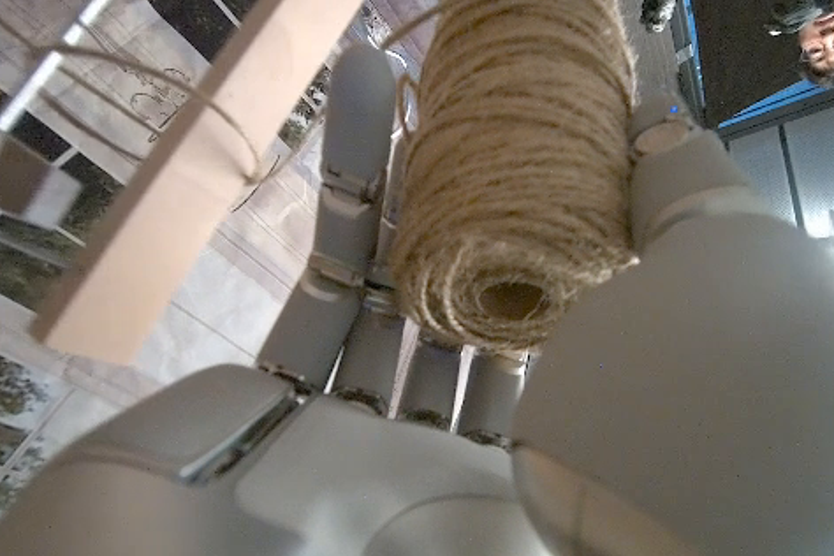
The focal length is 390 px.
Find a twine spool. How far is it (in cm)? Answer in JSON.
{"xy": [512, 227], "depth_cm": 7.9}
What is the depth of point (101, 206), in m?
0.417
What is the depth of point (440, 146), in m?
0.089
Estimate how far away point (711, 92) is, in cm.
170.8
